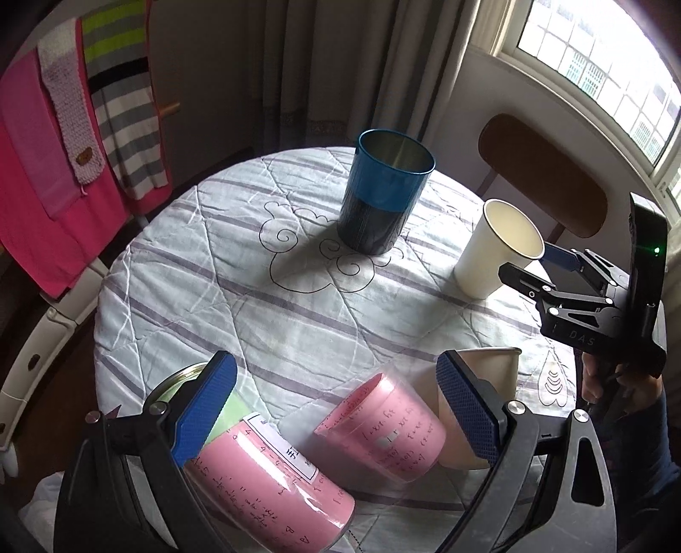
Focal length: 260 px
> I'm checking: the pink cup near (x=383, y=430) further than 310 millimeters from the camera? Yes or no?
no
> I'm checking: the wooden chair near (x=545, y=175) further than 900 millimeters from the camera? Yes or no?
no
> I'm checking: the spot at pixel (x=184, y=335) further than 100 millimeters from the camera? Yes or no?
yes
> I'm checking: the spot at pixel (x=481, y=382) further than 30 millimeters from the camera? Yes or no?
yes
